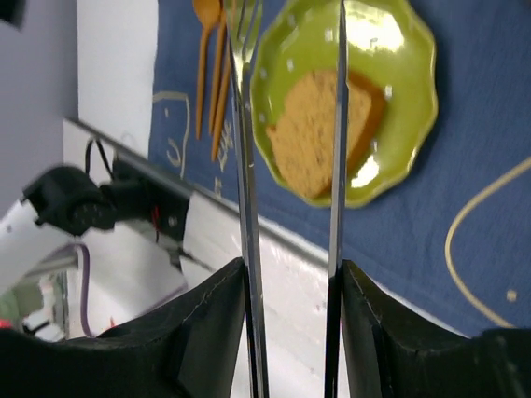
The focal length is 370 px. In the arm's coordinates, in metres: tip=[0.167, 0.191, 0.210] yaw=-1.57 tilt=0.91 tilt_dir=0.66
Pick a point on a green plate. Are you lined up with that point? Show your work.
Green plate: at (390, 42)
Spot straight below the gripper: (450, 206)
Offset right in the image ≈ -0.053 m
Offset up in the image ≈ 0.132 m
Image right, in the arm's axes = (cos(yaw), sin(yaw)) = (cos(-1.57), sin(-1.57)) = (0.001, -1.000)
Image up, in the arm's axes = (-sin(yaw), cos(yaw)) = (1.000, 0.001)
Move = offset right × image right + offset up × image up = -0.053 × (0.001, -1.000) + 0.132 × (1.000, 0.001) = (0.132, 0.053) m
Goal = tip + move = (0.167, 0.191) + (0.132, 0.053) = (0.299, 0.244) m
Length of the move = √(0.132² + 0.053²) = 0.142 m
Lined up (within 0.02 m)? 0.142 ≥ 0.02, so no
